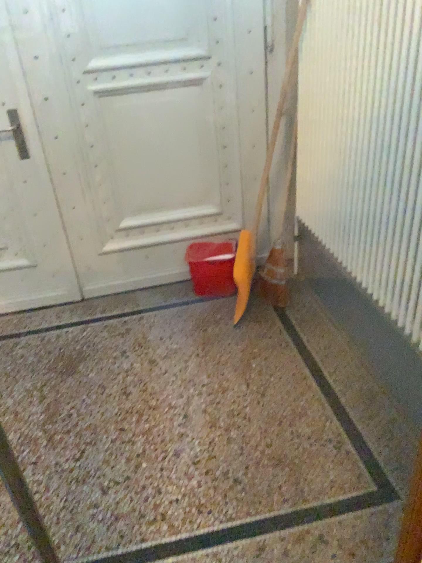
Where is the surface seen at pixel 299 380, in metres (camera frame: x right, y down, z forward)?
(0.39, 0.47, 2.08)

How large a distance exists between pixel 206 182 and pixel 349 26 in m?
1.04

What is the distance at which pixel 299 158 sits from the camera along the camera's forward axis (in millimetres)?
2453

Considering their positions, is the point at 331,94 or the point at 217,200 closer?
the point at 217,200

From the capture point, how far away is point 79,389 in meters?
2.19

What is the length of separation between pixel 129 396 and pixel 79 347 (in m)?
0.48

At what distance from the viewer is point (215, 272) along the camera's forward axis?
1197mm

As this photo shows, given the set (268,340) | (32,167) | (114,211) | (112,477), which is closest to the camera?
(32,167)

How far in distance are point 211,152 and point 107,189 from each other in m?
0.25

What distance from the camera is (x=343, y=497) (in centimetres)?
160

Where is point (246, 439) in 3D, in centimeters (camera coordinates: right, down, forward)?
(14, 64, 184)

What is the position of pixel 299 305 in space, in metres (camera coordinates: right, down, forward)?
(0.50, 0.17, 2.65)

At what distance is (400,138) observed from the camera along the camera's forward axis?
148 cm

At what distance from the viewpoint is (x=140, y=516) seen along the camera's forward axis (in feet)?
5.24

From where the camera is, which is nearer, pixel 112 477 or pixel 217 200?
pixel 217 200

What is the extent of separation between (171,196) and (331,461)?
3.91 ft

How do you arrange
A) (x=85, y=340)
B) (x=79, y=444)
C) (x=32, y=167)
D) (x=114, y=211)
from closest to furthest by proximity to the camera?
(x=32, y=167), (x=114, y=211), (x=79, y=444), (x=85, y=340)

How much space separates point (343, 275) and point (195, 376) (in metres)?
0.87

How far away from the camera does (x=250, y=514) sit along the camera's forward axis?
5.17 feet

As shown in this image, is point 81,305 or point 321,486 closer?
point 321,486

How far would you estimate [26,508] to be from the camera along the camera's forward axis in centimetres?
73

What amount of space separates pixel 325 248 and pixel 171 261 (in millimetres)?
1062

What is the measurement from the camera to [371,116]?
1.66 metres
